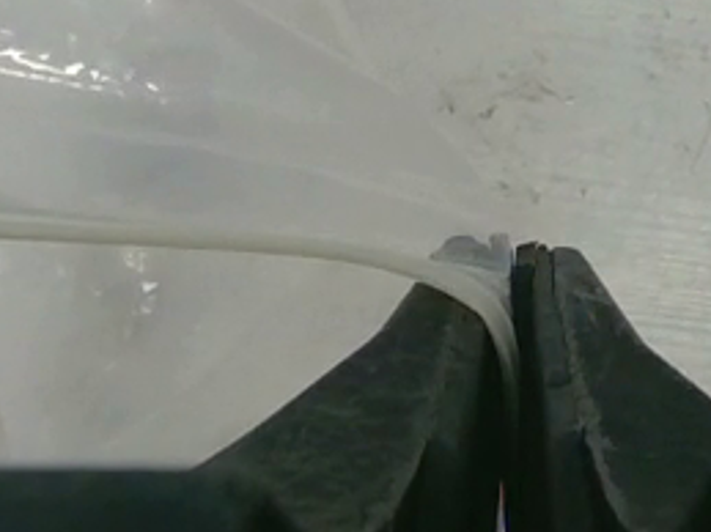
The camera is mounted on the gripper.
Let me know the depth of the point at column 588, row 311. 4.5 inches
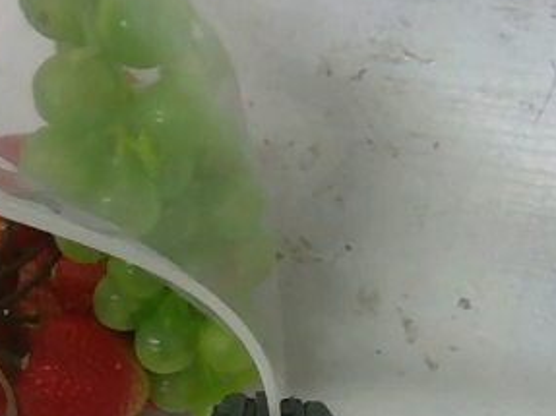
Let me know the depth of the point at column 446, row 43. 10.9 inches
